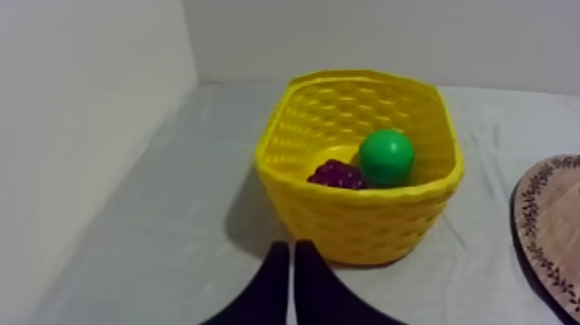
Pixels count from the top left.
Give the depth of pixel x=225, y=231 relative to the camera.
Approximately 16.2 inches.
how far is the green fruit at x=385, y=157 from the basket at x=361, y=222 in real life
Approximately 5.5 inches.
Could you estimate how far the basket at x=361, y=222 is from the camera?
Approximately 11.8 inches.
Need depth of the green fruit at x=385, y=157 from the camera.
Approximately 16.4 inches.
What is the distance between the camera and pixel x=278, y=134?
Approximately 15.9 inches.
